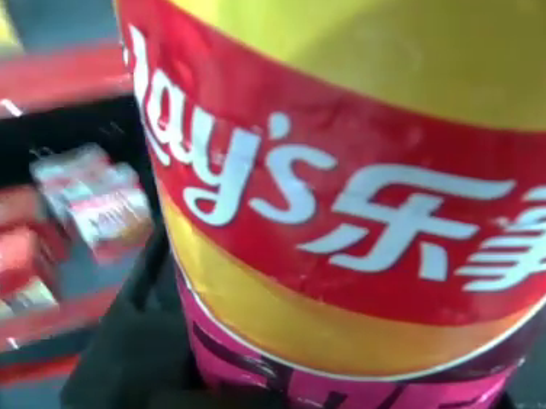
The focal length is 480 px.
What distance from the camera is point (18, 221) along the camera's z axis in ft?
2.147

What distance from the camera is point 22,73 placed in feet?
1.313

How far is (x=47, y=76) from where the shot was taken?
408 millimetres

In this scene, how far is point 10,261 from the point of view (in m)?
0.621
